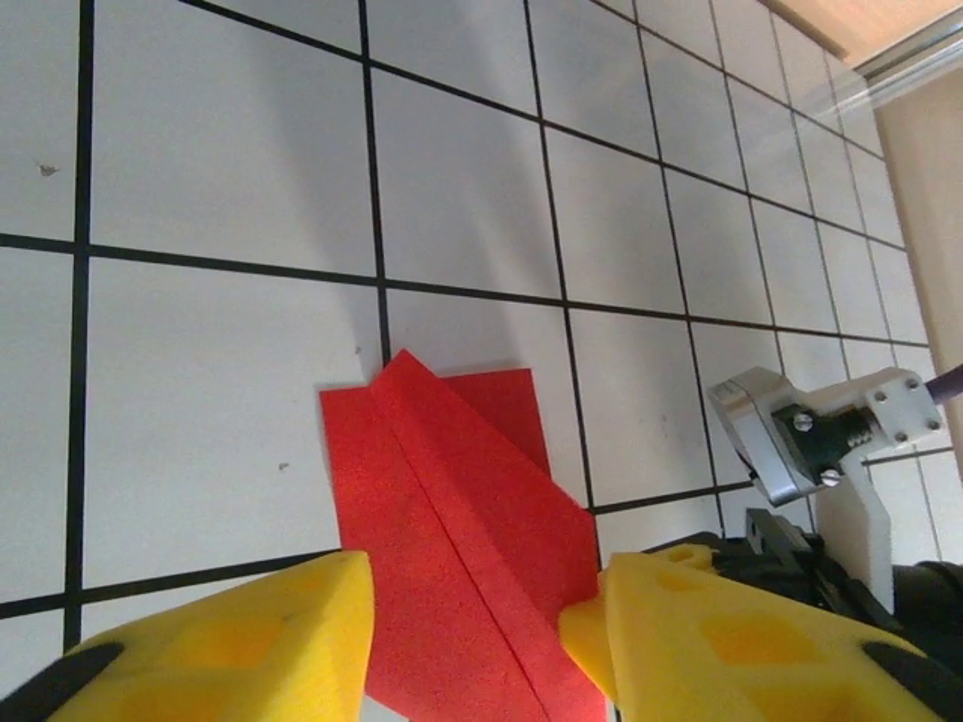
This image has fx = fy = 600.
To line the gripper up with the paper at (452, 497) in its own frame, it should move 1.2 centimeters left and 7.6 centimeters down.
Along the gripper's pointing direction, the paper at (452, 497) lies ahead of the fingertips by 11.4 centimeters.
